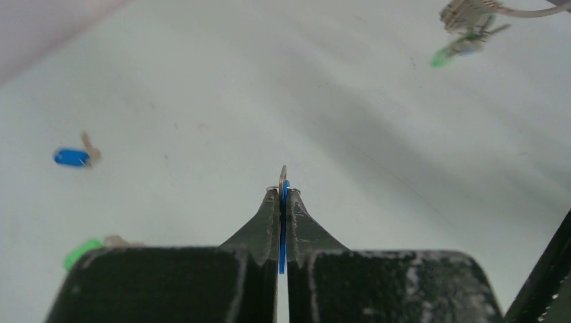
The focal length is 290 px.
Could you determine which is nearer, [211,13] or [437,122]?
[437,122]

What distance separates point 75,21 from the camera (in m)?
0.45

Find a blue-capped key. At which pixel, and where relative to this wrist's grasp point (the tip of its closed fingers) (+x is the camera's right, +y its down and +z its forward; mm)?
[283,225], offset (0, 3, -47)

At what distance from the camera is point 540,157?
1.273 feet

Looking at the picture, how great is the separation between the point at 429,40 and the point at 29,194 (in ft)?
2.01

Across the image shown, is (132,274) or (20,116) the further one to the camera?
(20,116)

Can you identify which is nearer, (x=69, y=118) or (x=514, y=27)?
(x=69, y=118)

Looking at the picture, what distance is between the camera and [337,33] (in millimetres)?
461

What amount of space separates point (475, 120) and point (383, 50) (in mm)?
169

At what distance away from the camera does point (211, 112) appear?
0.41 metres

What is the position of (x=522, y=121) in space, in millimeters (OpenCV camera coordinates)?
(334, -57, 407)

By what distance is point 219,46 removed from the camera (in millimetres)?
454

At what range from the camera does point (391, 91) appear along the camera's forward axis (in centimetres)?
42.4

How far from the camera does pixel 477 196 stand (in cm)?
36.9

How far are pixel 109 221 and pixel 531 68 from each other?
638mm

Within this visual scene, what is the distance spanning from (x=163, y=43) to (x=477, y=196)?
50.6 cm

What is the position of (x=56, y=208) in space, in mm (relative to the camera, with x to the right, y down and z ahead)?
(-295, 59, 366)

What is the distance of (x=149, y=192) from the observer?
373mm
